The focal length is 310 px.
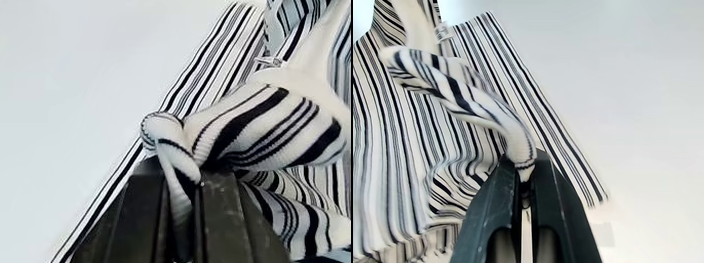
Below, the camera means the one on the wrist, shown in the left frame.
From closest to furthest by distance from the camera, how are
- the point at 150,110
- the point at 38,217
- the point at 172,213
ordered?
the point at 172,213 → the point at 38,217 → the point at 150,110

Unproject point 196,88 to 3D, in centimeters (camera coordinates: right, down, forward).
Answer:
(1.9, -3.8, 27.5)

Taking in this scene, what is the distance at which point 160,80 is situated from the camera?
286 millimetres

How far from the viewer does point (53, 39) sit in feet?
1.15

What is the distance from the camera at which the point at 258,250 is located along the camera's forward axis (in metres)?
0.06

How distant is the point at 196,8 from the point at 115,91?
165 mm

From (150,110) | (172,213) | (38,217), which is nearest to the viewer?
(172,213)

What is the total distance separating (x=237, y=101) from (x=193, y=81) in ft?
0.63

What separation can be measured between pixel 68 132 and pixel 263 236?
0.711 feet

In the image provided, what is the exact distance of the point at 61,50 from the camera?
0.33 metres

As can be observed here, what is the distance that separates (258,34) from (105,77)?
0.534ft

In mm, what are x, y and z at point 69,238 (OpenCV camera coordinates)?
(-64, 65, 190)

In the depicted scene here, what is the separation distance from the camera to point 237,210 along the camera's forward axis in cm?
6.6

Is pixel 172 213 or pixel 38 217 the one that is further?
pixel 38 217

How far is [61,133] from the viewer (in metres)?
0.25

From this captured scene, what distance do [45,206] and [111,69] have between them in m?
0.15

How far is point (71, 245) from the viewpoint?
187 mm

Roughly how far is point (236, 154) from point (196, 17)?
0.31 metres

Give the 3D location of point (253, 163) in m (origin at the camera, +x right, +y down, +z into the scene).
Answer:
(0.022, 0.009, 0.087)

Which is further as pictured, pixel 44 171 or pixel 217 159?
pixel 44 171

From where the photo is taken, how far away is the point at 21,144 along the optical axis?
246 millimetres

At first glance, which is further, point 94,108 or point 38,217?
point 94,108

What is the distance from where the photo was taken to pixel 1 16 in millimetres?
392
